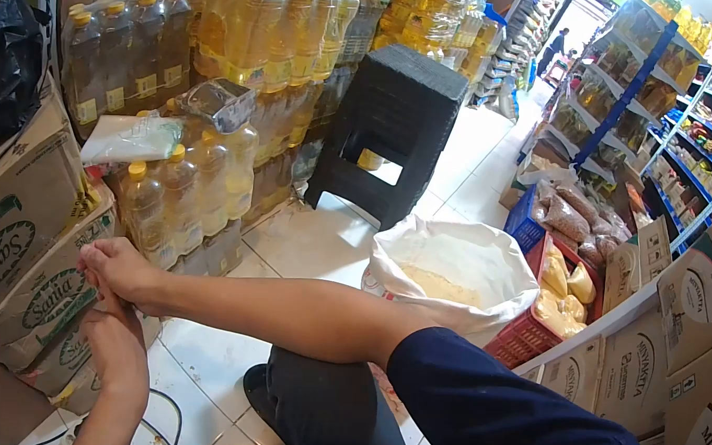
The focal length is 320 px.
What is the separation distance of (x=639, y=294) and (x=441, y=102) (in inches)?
26.29

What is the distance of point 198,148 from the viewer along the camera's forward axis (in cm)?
50.4

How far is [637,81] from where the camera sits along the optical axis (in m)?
1.201

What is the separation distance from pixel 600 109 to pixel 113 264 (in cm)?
220.5

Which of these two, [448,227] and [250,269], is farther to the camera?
[250,269]

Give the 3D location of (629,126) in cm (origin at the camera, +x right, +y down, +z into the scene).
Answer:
(165.5, -63.8, 136.6)

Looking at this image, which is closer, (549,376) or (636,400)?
(636,400)

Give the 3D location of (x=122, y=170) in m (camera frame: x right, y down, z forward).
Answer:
(-0.378, -0.091, 0.411)

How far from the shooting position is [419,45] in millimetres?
1029

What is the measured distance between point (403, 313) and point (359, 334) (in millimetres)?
46

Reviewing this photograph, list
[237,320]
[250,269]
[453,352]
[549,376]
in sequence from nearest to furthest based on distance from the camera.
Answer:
[453,352] → [237,320] → [549,376] → [250,269]

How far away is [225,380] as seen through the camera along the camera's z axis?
677 mm

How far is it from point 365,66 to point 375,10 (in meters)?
0.256

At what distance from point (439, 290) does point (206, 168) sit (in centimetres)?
66.7

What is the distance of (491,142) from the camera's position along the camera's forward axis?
2003mm

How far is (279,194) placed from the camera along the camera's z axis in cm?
105.6

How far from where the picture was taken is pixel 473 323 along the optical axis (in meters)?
0.482

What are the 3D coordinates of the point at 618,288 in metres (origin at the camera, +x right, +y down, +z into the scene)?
(0.861, 0.204, 0.776)

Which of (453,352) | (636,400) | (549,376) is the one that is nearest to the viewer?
(453,352)

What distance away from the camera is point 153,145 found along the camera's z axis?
41.3 cm

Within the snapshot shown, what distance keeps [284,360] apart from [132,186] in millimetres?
352

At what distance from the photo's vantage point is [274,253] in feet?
3.163

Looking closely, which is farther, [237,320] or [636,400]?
[636,400]
